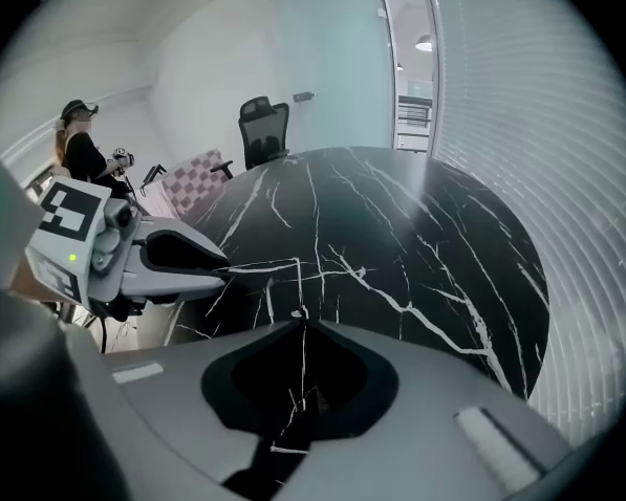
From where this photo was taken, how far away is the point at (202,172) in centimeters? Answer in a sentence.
I'd say 110.6 cm.
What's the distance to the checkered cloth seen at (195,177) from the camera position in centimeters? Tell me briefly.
Somewhere near 105.4 cm.
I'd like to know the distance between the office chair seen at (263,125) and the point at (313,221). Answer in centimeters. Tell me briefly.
Straight line: 148.5 cm.
